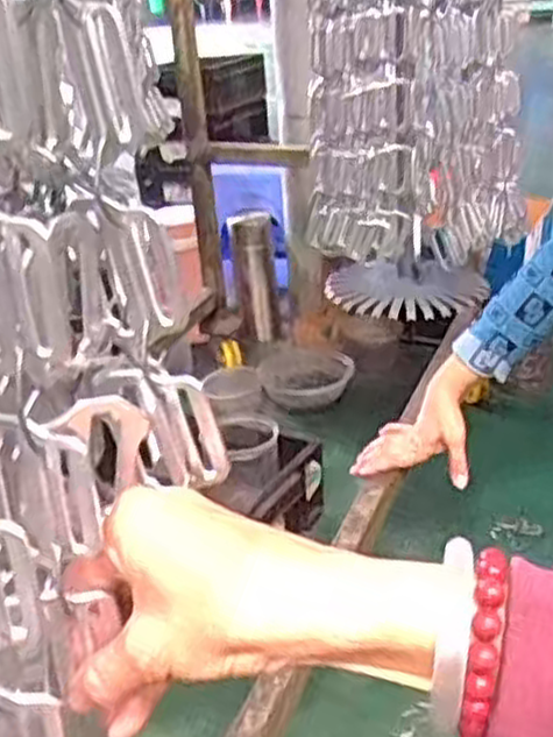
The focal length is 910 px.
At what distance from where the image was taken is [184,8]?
4.589 feet

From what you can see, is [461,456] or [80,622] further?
[461,456]

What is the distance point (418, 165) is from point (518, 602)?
0.80 m

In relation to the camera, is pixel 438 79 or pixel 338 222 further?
pixel 338 222

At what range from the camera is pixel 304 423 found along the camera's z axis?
1.53 meters

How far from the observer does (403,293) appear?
1.14 meters

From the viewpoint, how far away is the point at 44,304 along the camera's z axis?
0.29 m

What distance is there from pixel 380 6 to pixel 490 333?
0.38m

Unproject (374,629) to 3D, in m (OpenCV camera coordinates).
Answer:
(0.032, 0.083, 0.292)

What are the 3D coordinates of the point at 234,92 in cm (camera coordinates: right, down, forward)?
(-10.0, -66.5, 218.0)

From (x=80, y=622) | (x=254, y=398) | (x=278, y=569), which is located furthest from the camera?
(x=254, y=398)

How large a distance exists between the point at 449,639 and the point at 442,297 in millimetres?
871

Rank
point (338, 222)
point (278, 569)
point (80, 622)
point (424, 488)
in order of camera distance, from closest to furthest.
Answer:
point (278, 569)
point (80, 622)
point (338, 222)
point (424, 488)

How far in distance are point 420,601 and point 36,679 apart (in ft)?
0.50

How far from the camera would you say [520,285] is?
3.308 feet

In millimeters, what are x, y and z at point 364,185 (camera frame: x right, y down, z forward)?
(102, -210, 1031)

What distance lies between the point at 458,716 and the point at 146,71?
3.511 feet

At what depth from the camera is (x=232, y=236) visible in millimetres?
1736

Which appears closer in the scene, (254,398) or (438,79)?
(438,79)

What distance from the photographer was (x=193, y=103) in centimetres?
151.5

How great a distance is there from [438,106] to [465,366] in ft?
0.97

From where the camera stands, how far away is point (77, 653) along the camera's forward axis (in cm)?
35.0

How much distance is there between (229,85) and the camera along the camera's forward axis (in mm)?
2167
